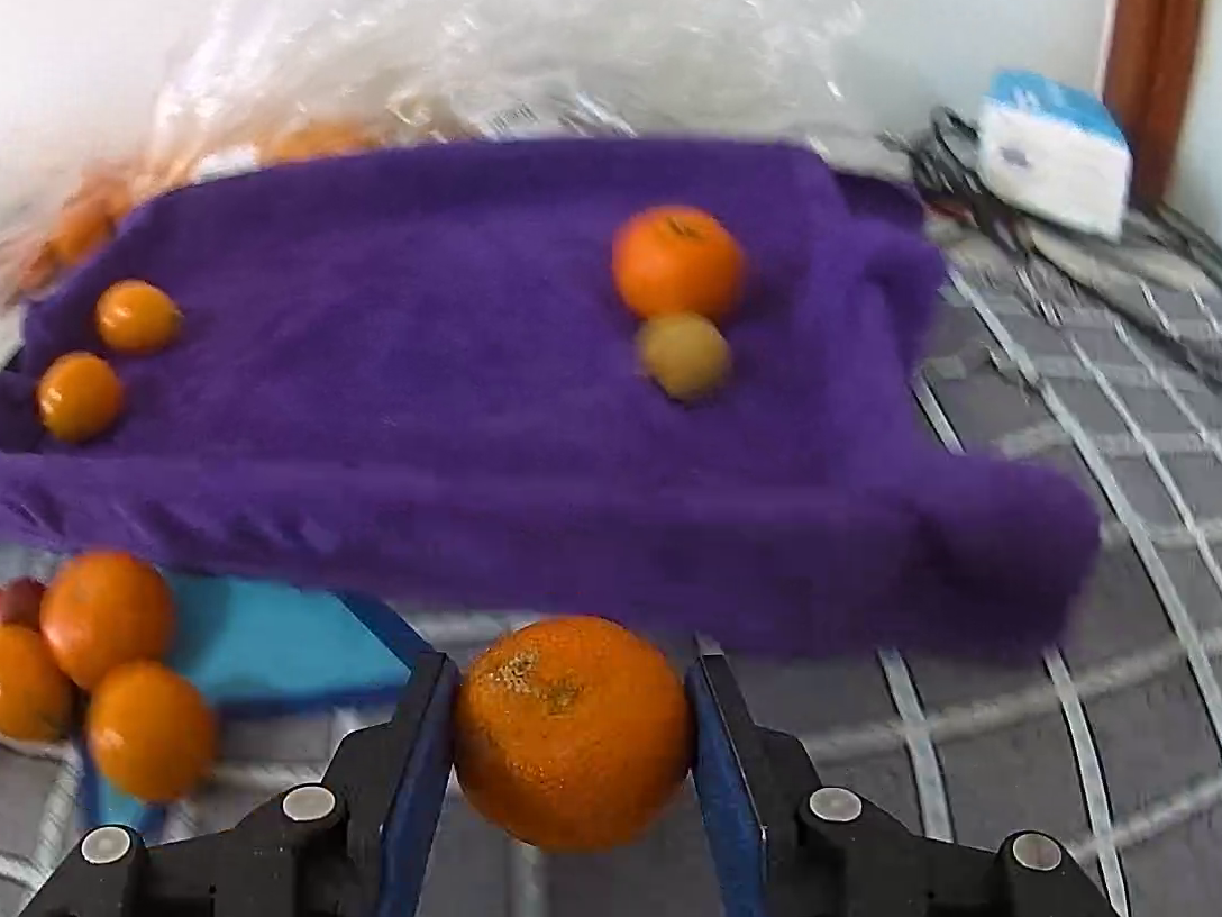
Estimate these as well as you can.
- Range to the large orange, in cm? Number only.
= 9
- Any idea how wide the small yellowish fruit is, in cm? Number only.
= 2
- Width across the large orange, please. [cm] Number only.
= 4
- Which of the small yellowish fruit and the purple towel is at the greater distance from the camera?
= purple towel
